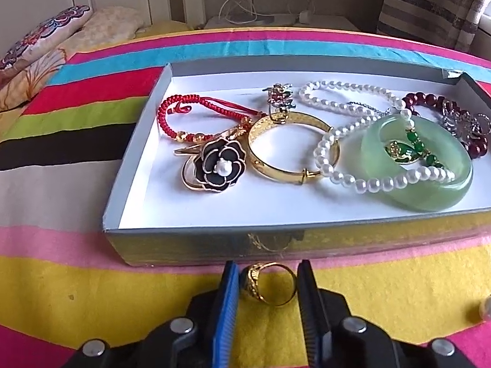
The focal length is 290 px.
[request] Ignore everything else; how wide is the black flower brooch (inches)? Roughly is fine. Digits only.
[reply] 1
[request] Give the depth of the black flower brooch relative to the camera. Use inches. Roughly is fine. Digits only.
[reply] 6
[request] How far is the black flower brooch @ x=220, y=163 to the shallow grey box @ x=146, y=245 (inches)? Roughly is fine. Digits only.
[reply] 2
